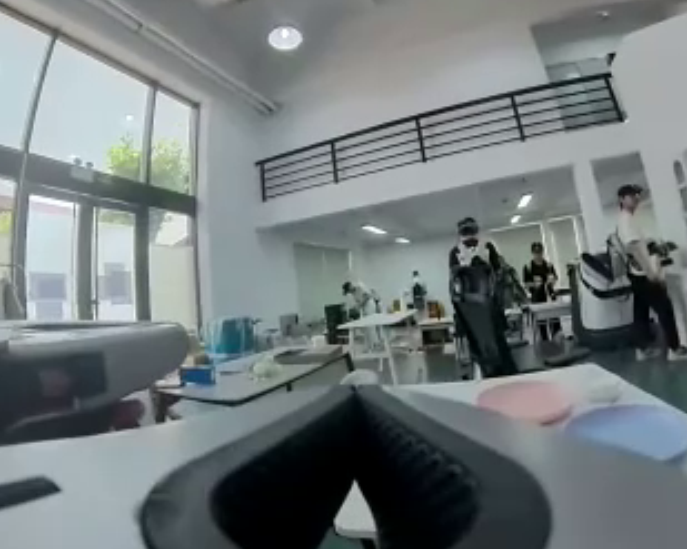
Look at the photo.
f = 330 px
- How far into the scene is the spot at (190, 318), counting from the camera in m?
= 4.7
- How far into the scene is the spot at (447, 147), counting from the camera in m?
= 4.6
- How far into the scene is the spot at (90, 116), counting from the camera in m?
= 3.4
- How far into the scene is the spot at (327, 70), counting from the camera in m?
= 5.4
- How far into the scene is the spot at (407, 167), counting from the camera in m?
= 4.7
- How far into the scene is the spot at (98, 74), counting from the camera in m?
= 3.4
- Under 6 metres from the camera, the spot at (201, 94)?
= Yes
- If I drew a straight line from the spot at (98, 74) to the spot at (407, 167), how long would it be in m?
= 4.5
